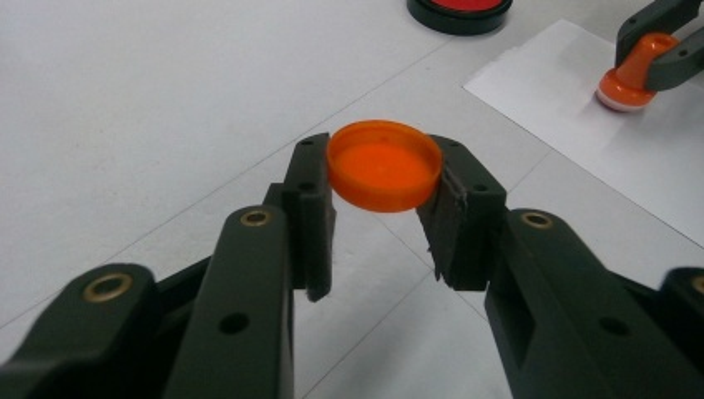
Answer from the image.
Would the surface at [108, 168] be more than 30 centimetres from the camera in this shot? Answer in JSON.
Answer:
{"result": false}
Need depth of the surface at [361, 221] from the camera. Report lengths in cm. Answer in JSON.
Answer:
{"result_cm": 15.9}
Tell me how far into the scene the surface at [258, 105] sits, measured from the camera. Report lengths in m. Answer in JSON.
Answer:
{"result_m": 0.194}
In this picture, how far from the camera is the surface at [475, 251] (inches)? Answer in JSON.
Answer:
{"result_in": 3.4}
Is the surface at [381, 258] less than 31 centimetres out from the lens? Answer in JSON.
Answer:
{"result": true}
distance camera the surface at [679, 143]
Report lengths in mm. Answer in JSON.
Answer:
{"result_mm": 188}
